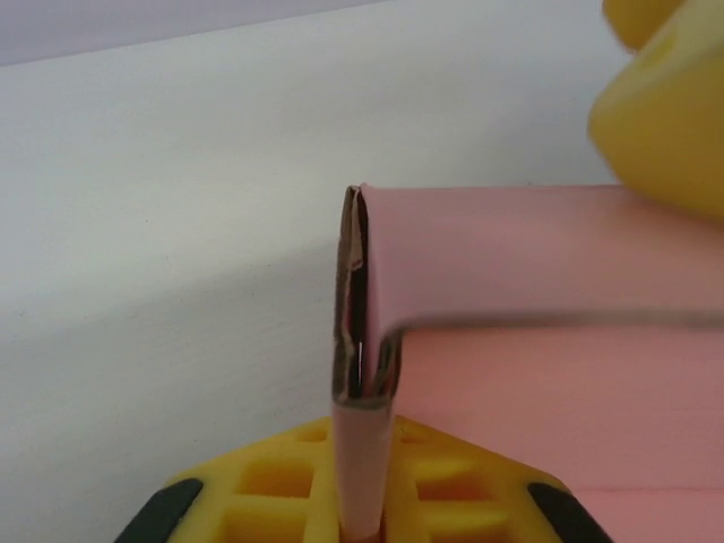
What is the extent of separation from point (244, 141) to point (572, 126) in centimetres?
19.0

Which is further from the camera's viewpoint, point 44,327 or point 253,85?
point 253,85

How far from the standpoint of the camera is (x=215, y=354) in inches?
6.38

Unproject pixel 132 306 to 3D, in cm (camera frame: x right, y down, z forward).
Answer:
(-9.1, 1.4, 17.8)

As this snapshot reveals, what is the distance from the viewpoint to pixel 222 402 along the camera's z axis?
0.492 ft

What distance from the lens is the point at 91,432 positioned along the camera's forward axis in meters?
0.14

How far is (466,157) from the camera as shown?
23.8cm

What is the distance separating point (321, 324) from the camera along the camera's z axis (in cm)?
16.9

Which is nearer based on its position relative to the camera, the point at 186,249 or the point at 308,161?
the point at 186,249

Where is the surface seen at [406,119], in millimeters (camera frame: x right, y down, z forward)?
(29, -90, 263)

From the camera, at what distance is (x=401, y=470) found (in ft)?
0.22

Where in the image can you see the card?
(364, 339)

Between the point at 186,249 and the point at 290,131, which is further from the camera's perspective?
the point at 290,131

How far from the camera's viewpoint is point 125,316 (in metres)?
0.17

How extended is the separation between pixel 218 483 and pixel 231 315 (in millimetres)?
115

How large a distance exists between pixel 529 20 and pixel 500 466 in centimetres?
38.5

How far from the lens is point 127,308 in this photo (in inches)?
6.98

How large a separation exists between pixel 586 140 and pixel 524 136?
0.03m
